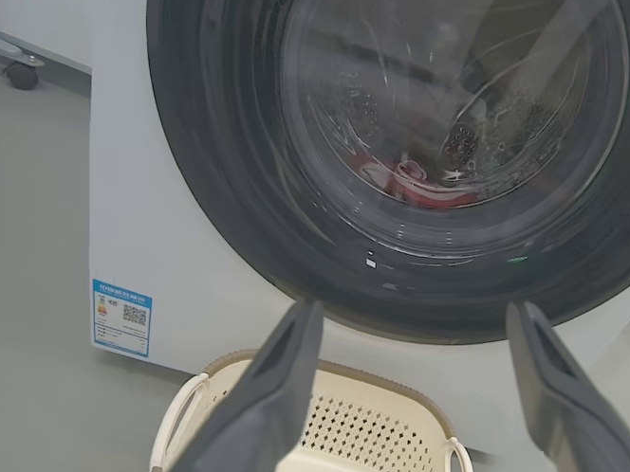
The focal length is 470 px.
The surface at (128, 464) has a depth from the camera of 532 millimeters.
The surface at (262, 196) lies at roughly 435 millimeters from the camera.
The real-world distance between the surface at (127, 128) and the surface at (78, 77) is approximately 889 millimeters.
